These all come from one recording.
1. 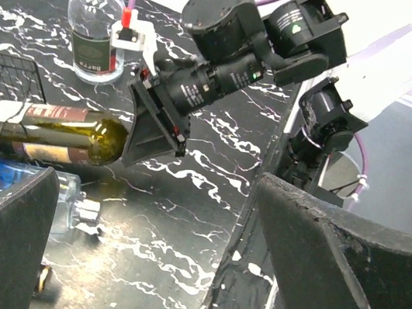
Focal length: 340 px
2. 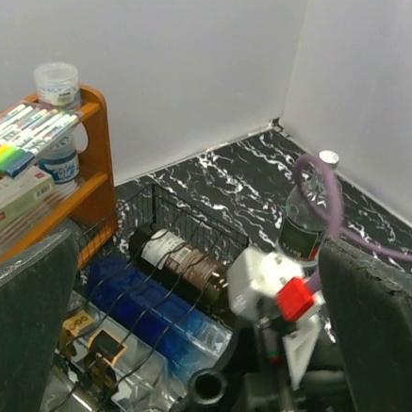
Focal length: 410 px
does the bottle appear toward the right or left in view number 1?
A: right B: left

B

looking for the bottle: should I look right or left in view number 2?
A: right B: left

A

